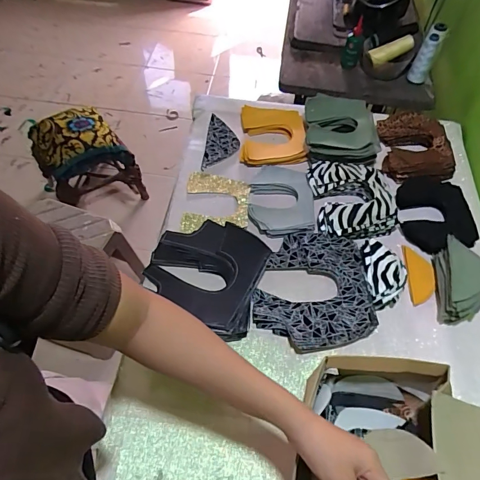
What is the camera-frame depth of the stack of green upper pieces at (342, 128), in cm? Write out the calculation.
Opposite edges: (305, 128), (376, 128)
Physical span across the view ≈ 14.9 cm
Apparent span = 376 - 305 = 71 px
Focal length ≈ 380 px
Depth = focal length × physical span / apparent span = 380 × 14.9 / 71 = 79.7 cm
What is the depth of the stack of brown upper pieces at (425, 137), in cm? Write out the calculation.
Opposite edges: (381, 163), (455, 163)
Physical span across the view ≈ 15.7 cm
Apparent span = 455 - 381 = 74 px
Depth = focal length × physical span / apparent span = 380 × 15.7 / 74 = 80.6 cm
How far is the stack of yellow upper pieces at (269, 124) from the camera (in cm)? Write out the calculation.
Opposite edges: (240, 148), (307, 148)
Physical span across the view ≈ 14.4 cm
Apparent span = 307 - 240 = 67 px
Depth = focal length × physical span / apparent span = 380 × 14.4 / 67 = 81.7 cm
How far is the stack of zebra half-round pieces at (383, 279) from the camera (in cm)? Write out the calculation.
Opposite edges: (373, 239), (391, 306)
Physical span across the view ≈ 11.6 cm
Apparent span = √((391 - 373)² + (306 - 239)²) = 69 px
Depth = focal length × physical span / apparent span = 380 × 11.6 / 69 = 63.9 cm
